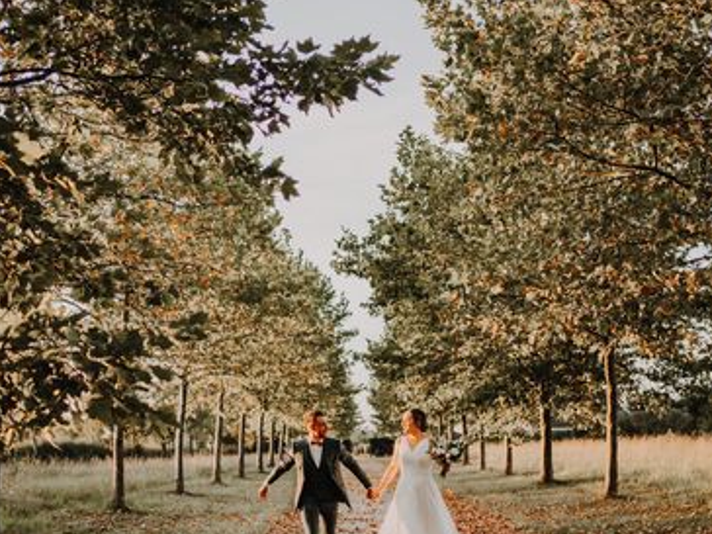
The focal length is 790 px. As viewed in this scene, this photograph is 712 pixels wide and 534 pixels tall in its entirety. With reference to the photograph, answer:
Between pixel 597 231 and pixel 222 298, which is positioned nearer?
pixel 597 231

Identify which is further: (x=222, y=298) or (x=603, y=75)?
(x=222, y=298)

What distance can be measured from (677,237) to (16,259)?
32.2ft

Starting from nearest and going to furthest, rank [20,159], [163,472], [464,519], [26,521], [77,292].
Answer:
1. [20,159]
2. [77,292]
3. [26,521]
4. [464,519]
5. [163,472]

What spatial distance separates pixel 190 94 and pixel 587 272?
326 inches

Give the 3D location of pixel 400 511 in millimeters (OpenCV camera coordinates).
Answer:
(592, 3305, 10512)

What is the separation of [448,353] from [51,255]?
22105mm

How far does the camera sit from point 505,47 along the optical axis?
29.2 feet

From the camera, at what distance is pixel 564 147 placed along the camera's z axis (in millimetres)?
9267

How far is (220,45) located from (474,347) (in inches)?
702

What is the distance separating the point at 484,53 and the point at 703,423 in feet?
181

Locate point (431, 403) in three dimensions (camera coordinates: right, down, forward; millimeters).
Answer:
(2987, 5495, 31534)

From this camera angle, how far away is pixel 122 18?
5.40 metres

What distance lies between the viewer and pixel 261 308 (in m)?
23.3

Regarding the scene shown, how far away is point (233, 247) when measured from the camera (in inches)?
916

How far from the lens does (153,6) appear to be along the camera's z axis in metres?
5.23

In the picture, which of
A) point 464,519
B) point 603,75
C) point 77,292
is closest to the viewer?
point 77,292

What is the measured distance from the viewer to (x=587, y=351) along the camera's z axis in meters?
24.4

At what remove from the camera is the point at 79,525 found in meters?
16.3

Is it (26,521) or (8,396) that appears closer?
(8,396)

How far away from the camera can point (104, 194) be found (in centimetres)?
530

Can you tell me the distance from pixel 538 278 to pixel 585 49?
426 centimetres

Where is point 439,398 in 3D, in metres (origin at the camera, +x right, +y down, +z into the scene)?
(2.98, 4.75, 28.50)
